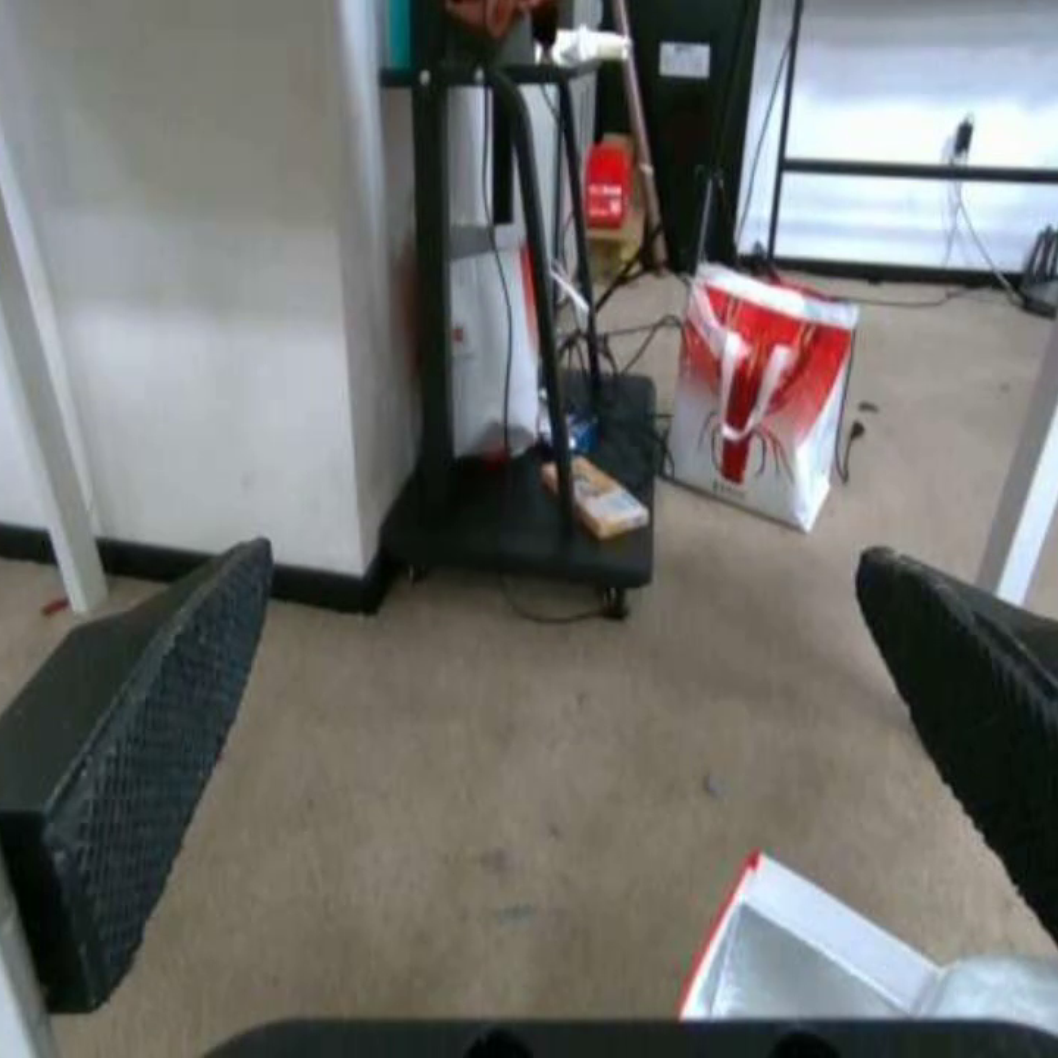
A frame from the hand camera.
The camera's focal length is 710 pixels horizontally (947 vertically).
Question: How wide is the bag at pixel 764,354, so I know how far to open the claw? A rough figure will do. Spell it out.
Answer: Twenty-eight centimetres

